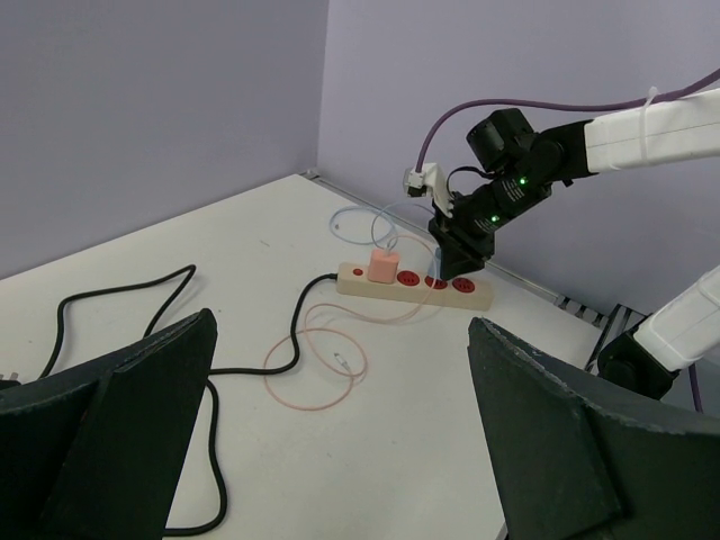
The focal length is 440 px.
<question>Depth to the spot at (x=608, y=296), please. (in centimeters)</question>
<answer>77.0 cm.</answer>
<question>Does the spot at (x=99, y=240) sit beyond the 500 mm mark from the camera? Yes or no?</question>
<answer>Yes.</answer>
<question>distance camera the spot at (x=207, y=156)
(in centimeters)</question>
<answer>80.3 cm.</answer>
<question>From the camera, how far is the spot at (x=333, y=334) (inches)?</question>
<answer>24.5 in.</answer>
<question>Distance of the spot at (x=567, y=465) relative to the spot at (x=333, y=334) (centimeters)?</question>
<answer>54.9 cm.</answer>
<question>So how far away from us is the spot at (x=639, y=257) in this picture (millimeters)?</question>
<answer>710 mm.</answer>
